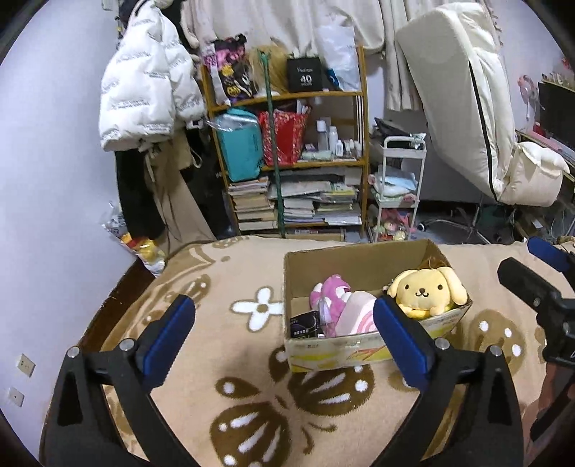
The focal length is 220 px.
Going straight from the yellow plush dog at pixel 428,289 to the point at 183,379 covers 37 cm.
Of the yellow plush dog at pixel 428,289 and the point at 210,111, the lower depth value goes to the yellow plush dog at pixel 428,289.
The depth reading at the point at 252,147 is 90 cm.
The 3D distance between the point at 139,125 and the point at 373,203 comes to 106 cm.
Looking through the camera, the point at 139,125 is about 54 cm away.
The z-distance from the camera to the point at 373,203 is 105 cm.
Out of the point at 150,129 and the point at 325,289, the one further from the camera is the point at 150,129.
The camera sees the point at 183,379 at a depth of 27 cm.
